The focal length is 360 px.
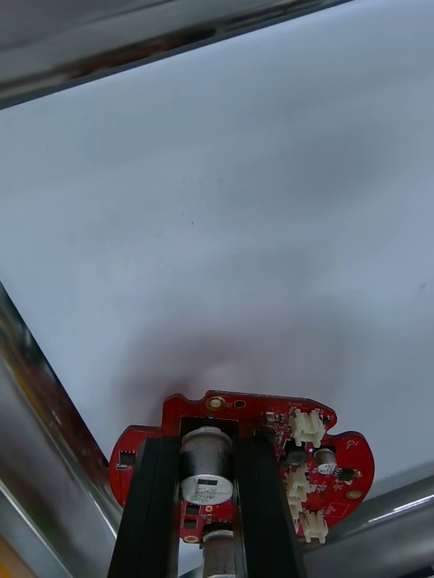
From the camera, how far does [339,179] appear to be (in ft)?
0.38

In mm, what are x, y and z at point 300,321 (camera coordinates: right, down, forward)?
(35, 16, 135)

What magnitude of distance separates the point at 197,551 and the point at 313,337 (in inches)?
4.92

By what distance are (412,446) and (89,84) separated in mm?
204

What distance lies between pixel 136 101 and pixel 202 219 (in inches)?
1.53

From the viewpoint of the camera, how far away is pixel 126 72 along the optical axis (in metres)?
0.10

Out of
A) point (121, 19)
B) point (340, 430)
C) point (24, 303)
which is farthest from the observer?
point (340, 430)

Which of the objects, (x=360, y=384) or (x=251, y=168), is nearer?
(x=251, y=168)

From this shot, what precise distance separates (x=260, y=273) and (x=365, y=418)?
91mm

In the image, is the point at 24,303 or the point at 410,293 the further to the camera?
the point at 410,293

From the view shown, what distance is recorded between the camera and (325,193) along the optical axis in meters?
0.12

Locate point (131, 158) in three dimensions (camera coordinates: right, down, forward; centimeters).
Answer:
(-2.3, -3.6, 10.5)

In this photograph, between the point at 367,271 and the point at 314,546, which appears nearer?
the point at 367,271

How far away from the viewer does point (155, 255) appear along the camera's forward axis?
117mm

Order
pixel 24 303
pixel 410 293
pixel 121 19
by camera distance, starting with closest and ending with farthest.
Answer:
pixel 121 19 < pixel 24 303 < pixel 410 293

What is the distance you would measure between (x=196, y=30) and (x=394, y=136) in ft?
0.23

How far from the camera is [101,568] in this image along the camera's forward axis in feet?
0.47

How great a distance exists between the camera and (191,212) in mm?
114

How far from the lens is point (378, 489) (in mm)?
181

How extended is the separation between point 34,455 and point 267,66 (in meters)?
0.15

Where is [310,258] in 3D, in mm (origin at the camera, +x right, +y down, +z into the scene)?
(36, -8, 126)

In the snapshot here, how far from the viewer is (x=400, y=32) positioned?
103 millimetres

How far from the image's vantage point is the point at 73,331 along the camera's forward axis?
12.3 cm
